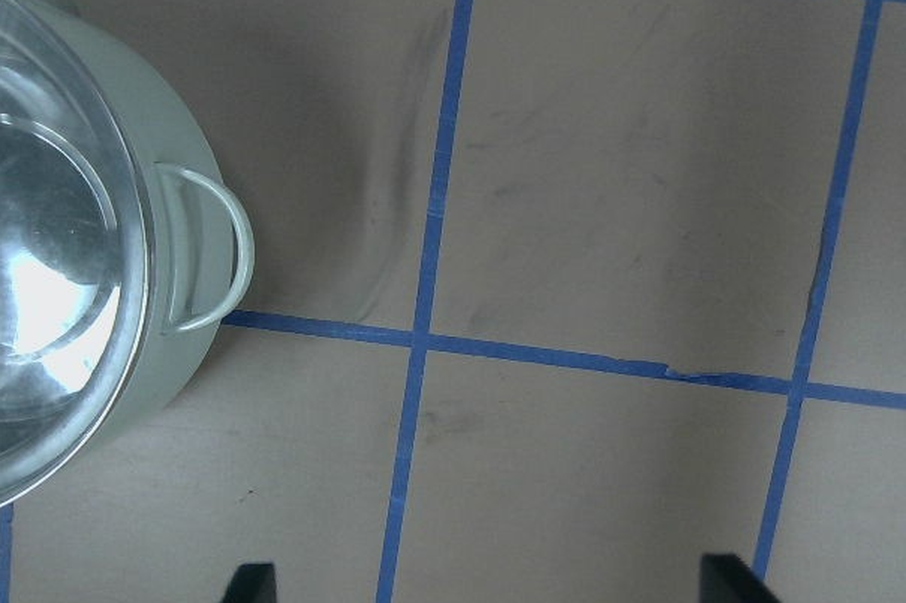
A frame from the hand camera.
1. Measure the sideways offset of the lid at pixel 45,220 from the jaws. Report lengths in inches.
left: 8.4
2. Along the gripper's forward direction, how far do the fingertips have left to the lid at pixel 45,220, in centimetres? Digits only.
21.1
